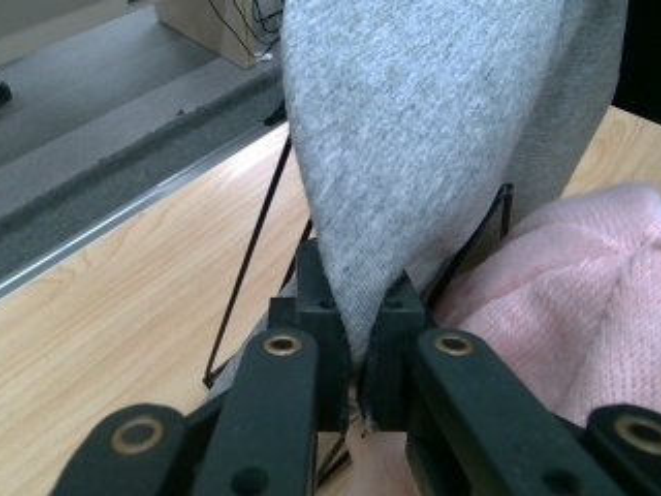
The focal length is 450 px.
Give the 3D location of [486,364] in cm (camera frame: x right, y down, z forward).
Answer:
(2.3, 1.7, 6.8)

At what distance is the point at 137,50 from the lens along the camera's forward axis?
5.328ft

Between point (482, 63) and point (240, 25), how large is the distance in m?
1.581

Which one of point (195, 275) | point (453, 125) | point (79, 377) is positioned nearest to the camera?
point (453, 125)

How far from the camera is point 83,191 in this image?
1.173 meters

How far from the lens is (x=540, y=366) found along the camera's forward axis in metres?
0.120

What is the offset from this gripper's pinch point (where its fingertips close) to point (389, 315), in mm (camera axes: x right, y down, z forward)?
(9, 5, -32)

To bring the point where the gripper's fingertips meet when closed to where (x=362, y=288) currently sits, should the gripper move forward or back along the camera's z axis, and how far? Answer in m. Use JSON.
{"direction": "back", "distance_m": 0.029}

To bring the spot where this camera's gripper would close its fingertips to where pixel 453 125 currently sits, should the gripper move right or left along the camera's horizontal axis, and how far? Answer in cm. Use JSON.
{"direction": "right", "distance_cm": 2.1}

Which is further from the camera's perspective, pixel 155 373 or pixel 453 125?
pixel 155 373

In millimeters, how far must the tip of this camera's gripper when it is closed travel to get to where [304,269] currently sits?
18

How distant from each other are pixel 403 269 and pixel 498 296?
57 mm

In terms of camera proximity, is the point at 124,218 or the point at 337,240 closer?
the point at 337,240

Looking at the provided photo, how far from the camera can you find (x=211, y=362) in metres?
0.271

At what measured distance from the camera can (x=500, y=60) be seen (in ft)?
0.285

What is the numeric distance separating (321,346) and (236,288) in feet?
0.548

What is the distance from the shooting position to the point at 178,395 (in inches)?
10.98

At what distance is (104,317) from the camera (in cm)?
31.1

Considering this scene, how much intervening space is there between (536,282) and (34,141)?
155.1cm

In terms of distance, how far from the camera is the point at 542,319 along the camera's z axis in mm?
121

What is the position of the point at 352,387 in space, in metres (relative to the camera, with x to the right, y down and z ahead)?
(0.004, 0.027, 0.086)

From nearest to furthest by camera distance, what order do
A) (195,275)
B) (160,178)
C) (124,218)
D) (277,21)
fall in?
(195,275)
(124,218)
(160,178)
(277,21)

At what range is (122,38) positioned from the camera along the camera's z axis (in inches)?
66.09

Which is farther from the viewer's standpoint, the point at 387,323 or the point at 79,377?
the point at 79,377

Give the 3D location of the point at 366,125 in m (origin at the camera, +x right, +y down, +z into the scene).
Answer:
(0.006, -0.022, 0.081)

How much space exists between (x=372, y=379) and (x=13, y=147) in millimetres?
1571

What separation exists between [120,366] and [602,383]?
27.8 centimetres
